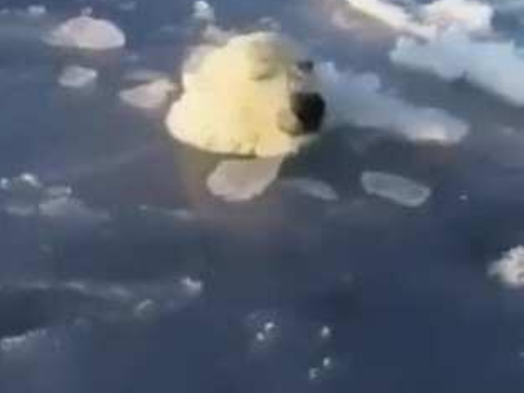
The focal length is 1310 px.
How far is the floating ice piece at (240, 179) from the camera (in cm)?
484.4
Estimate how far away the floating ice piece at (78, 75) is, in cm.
565.2
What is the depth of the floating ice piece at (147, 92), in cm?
548.4
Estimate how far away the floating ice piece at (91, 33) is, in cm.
604.3
